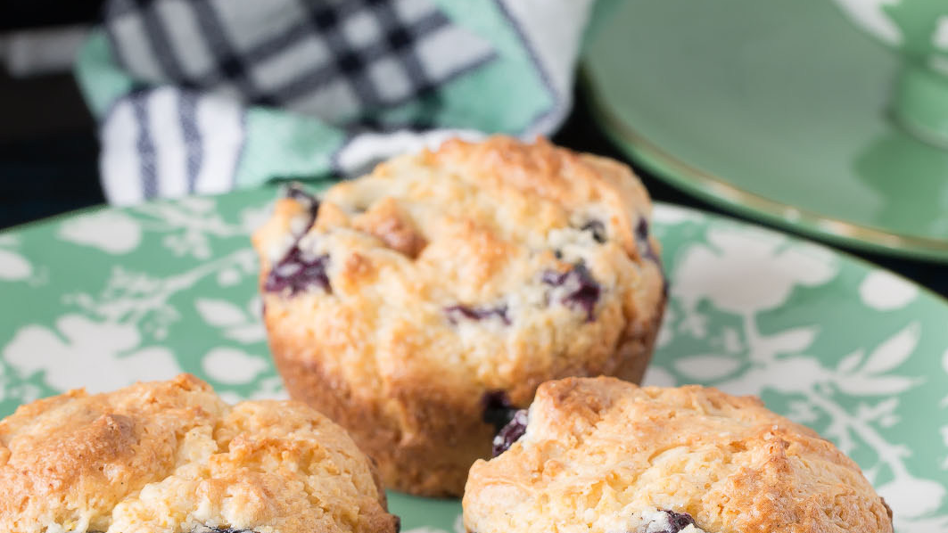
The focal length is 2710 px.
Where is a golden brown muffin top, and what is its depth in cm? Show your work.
Location: (665, 500)
Endpoints: (466, 490), (886, 509)
Apparent size = √((886 - 466)² + (509 - 490)²) = 420 px
Physical size ≈ 6.9 cm
Depth = focal length × physical size / apparent size = 2710 × 6.9 / 420 = 44.5 cm
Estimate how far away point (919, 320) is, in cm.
55.0
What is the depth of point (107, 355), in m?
0.55
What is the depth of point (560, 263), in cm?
51.5
